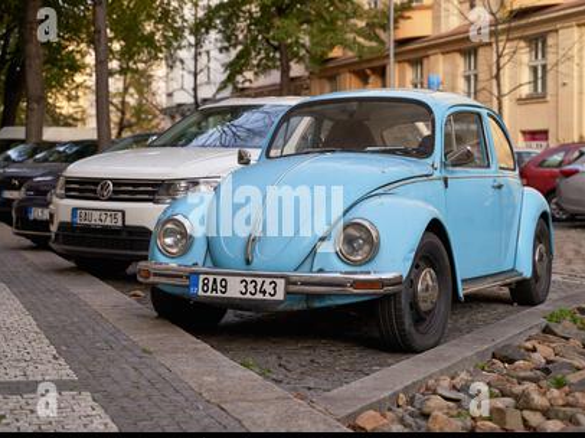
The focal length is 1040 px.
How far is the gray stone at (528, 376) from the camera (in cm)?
617.8
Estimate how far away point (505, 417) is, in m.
5.08
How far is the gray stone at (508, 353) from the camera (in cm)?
670.7
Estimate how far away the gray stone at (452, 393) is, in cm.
553.1
